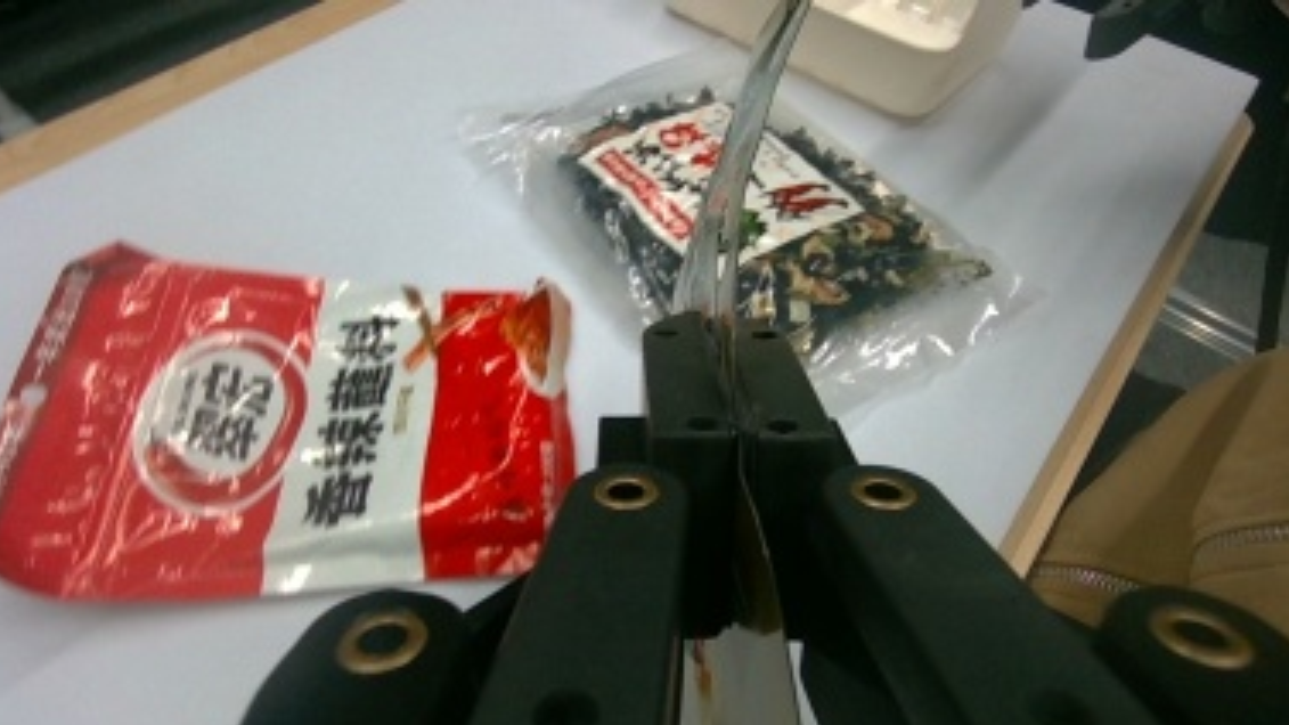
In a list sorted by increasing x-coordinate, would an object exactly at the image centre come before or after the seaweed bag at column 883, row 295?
Before.

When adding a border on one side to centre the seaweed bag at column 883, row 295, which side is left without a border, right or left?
Left.

